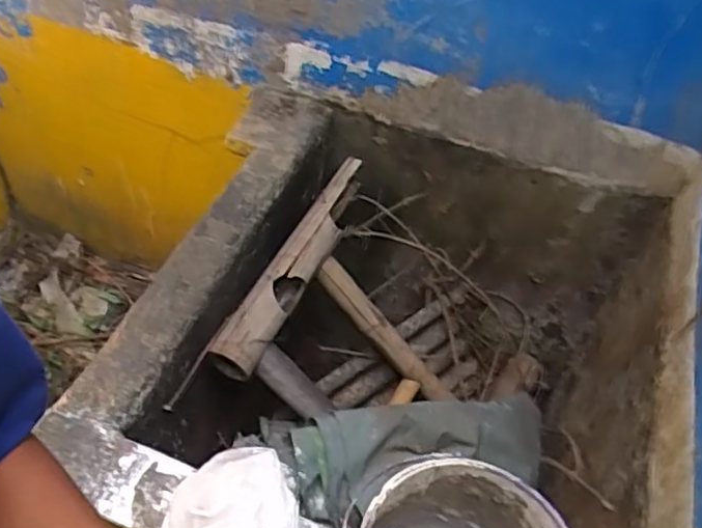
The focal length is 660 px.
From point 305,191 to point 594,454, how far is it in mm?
686

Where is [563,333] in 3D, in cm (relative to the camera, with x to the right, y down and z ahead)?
(48.6, 16.1, 157.4)

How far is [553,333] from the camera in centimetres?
159.6

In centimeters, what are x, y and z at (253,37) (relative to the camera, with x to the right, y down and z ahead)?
(-18.8, -43.3, 125.7)

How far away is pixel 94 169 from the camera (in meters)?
1.73

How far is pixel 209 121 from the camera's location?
57.70 inches

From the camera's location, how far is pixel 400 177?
4.572 ft

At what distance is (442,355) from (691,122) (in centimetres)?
69.2

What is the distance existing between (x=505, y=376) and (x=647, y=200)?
567 millimetres

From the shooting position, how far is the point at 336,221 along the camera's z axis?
47.90 inches

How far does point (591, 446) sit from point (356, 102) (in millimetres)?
747

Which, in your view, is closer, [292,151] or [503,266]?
[292,151]

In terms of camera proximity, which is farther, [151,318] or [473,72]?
[473,72]

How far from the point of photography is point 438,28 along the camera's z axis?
44.24 inches

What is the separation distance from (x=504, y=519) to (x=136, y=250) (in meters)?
1.51

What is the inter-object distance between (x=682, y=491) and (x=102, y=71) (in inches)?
52.85

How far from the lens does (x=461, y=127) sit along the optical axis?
1242mm

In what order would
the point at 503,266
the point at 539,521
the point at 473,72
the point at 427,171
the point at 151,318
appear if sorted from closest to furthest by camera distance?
the point at 539,521
the point at 151,318
the point at 473,72
the point at 427,171
the point at 503,266

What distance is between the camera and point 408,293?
1676 mm

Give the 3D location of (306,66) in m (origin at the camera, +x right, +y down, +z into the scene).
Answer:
(-0.087, -0.378, 1.268)

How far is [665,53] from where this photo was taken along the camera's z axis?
1.04 meters

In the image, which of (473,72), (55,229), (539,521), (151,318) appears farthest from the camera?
(55,229)

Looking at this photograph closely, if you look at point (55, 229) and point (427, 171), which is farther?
point (55, 229)
